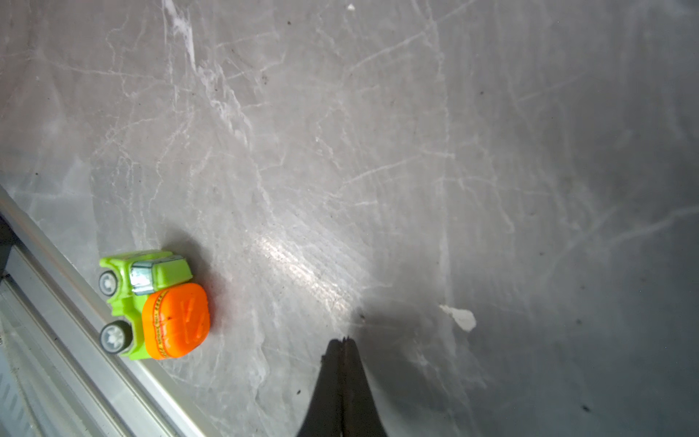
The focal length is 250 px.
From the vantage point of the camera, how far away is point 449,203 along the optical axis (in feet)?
0.313

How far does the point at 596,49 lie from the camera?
0.081 meters

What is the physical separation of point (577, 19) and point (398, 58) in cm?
5.9

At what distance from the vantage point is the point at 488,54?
91 mm

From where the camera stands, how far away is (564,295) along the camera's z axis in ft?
0.278

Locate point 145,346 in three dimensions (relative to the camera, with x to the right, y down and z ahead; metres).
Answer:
(-0.087, 0.056, 0.109)

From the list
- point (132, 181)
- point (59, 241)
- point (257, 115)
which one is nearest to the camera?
point (257, 115)

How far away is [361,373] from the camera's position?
74mm

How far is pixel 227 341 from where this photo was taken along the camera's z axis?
0.418 ft

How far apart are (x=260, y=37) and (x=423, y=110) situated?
86mm

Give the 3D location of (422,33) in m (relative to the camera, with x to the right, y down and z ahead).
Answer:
(0.032, -0.066, 0.097)

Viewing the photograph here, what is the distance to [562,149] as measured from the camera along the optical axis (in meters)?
0.084

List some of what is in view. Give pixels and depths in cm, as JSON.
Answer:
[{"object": "aluminium rail", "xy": [75, 341], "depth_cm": 16.6}, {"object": "white chip", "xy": [459, 316], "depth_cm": 9.5}]

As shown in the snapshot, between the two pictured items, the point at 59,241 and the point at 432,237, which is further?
the point at 59,241

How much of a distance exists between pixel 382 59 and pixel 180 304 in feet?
0.442

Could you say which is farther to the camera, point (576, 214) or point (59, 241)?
point (59, 241)

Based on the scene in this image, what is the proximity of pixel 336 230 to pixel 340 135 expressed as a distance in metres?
0.039

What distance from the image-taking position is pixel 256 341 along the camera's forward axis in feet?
0.400
